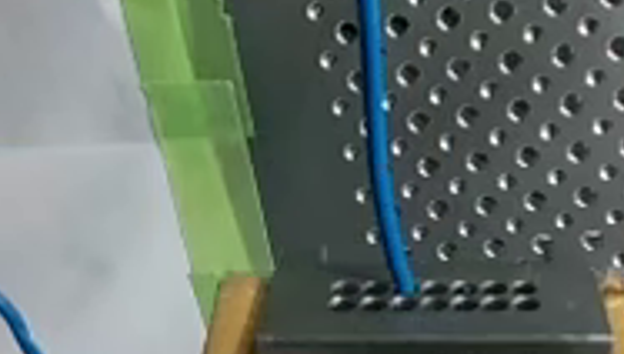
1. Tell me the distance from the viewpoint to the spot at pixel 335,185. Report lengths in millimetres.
416 mm
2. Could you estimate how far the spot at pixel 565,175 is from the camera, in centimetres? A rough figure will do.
39 cm
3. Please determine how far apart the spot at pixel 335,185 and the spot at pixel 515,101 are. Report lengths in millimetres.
85 mm
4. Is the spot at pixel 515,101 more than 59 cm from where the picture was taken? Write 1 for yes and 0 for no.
0
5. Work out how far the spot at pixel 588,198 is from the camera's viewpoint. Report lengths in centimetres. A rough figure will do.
39 cm
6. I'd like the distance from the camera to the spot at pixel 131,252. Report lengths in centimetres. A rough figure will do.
46 cm
